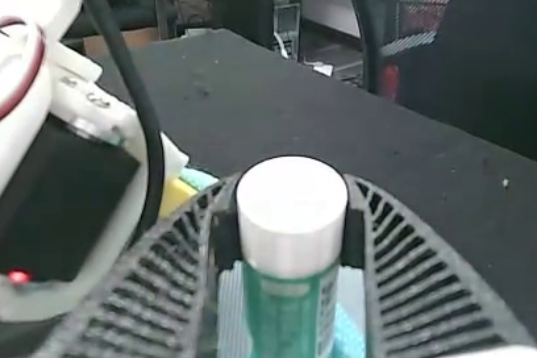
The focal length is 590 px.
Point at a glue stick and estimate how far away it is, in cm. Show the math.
Location: (290, 198)
Edges: (244, 286), (336, 286)
Size in the image = 336 - 244 = 92 px
True size ≈ 2.0 cm
Depth = focal length × true size / size in the image = 590 × 2.0 / 92 = 12.8 cm
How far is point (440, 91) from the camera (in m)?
0.80
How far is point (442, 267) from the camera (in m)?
0.10
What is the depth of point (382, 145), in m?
0.50
